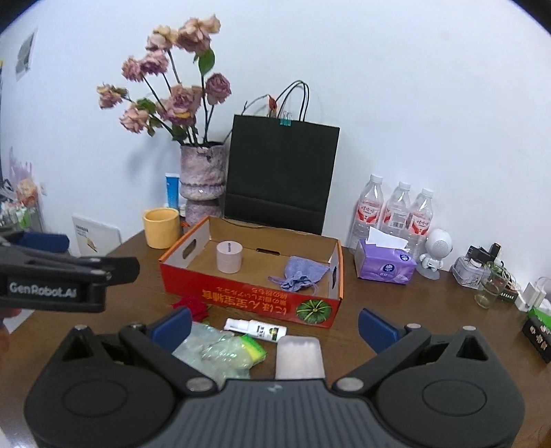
Prompt: To get to the lilac pouch, must the purple tissue pack move right or left in the picture?
Response: left

Prompt: So to get the frosted plastic case seen at <299, 357> to the pink round jar, are we moving it closer to the camera or farther from the camera?
Response: farther

Prompt: to bring the purple tissue pack to the frosted plastic case seen at <299, 357>, closer to camera or farther from camera?
Response: closer

